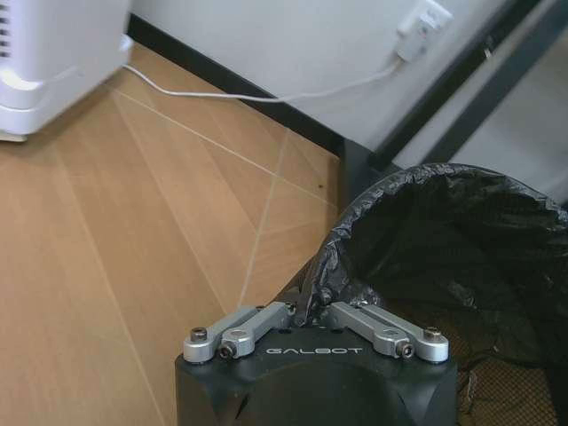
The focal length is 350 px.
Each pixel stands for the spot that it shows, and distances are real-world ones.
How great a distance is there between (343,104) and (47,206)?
0.707m

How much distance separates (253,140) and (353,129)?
0.288 m

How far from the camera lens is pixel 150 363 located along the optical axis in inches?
17.28

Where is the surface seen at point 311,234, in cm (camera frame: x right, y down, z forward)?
(5.3, 3.5, 74.6)

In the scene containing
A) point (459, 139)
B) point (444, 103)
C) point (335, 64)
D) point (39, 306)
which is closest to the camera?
point (39, 306)

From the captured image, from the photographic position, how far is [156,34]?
2.826ft

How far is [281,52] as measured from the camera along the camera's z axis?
2.804ft

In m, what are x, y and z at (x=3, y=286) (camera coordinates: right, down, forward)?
(-0.337, 0.081, 0.413)

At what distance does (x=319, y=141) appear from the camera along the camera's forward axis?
995 millimetres

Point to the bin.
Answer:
[461,258]

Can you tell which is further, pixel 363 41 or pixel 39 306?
pixel 363 41

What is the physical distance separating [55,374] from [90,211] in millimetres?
237

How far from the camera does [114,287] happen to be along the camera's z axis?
1.560 feet

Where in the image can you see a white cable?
(254, 98)

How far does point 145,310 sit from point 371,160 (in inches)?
24.81

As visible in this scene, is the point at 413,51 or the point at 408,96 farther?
the point at 408,96

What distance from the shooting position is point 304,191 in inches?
32.89

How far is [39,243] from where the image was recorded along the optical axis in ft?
1.518

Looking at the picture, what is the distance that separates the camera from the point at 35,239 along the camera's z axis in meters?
0.465
